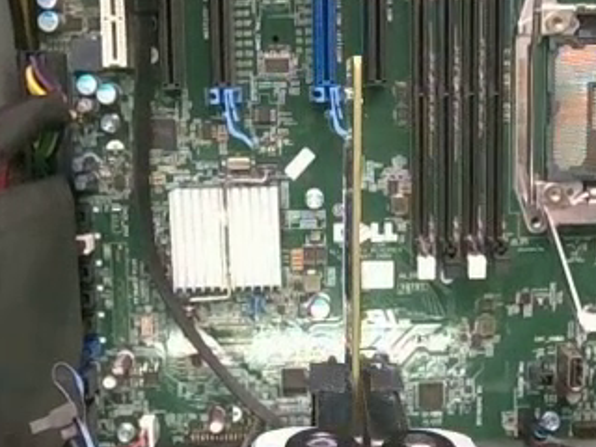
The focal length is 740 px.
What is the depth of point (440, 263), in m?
0.300
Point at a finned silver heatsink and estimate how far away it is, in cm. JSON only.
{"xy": [224, 230], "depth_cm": 29.9}
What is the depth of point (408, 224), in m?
0.307
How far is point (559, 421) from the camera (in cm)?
31.8
